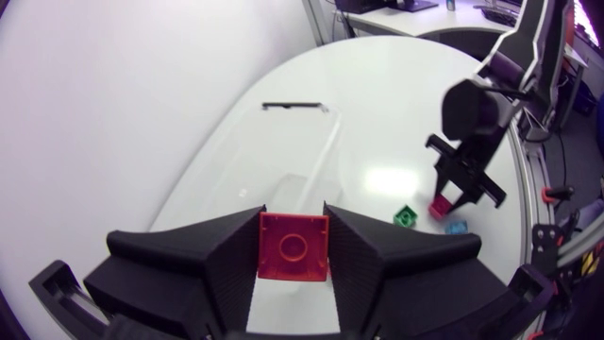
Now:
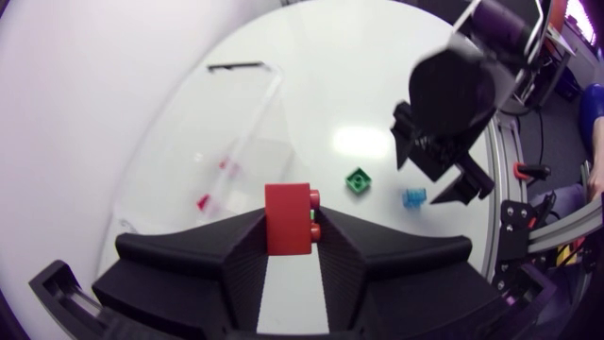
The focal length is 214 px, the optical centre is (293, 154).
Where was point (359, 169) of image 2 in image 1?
[406, 206]
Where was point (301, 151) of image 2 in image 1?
[349, 190]
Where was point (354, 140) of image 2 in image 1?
[399, 179]
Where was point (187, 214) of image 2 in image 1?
hidden
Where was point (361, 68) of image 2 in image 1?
[401, 109]
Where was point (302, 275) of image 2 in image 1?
hidden
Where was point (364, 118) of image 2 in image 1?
[407, 158]
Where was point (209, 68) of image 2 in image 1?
[263, 106]
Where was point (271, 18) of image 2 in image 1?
[308, 59]
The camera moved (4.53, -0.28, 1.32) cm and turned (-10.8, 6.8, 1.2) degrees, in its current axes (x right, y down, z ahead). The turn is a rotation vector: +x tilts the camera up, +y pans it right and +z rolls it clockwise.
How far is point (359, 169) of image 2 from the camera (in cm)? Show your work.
Match in image 1: (406, 206)
Lens distortion: too large to triangulate
Estimated depth ≈ 33.3 cm
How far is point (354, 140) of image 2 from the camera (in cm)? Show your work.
Match in image 1: (399, 179)
Lens distortion: too large to triangulate
Estimated depth ≈ 38.3 cm
